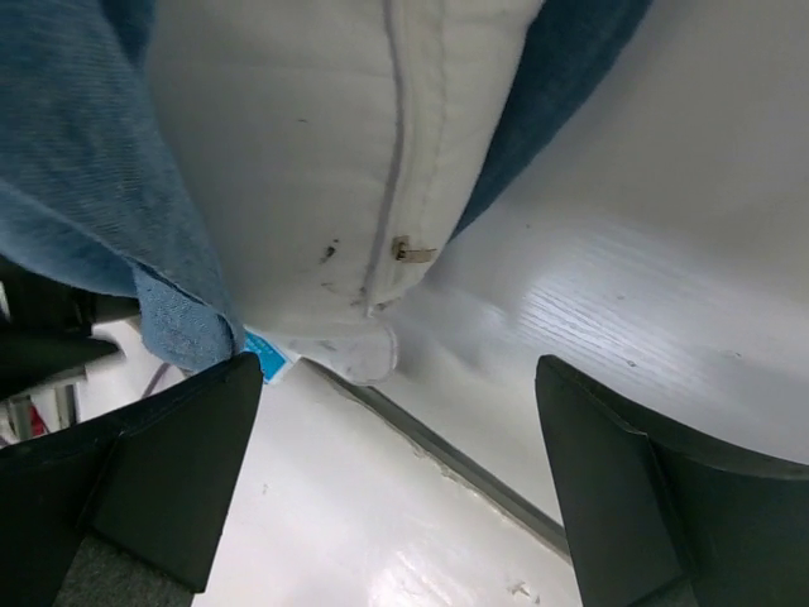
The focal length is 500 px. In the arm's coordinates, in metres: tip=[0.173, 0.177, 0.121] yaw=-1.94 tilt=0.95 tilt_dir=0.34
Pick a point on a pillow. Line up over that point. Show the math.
Pillow: pixel (328, 153)
Spot straight below the gripper: (563, 305)
Offset right in the image ≈ -0.014 m
Offset up in the image ≈ 0.060 m
Image right, in the arm's axes = (cos(yaw), sin(yaw)) = (cos(-1.94), sin(-1.94)) = (-0.361, -0.933)
Image up, in the arm's axes = (-sin(yaw), cos(yaw)) = (0.933, -0.361)
Move = offset right × image right + offset up × image up = -0.014 × (-0.361, -0.933) + 0.060 × (0.933, -0.361) = (0.061, -0.009) m
Goal = tip + move = (0.173, 0.177) + (0.061, -0.009) = (0.234, 0.168) m
Distance to move = √(0.061² + (-0.009)²) = 0.062 m
Lined up to begin with (within 0.02 m)? 0.062 ≥ 0.02, so no
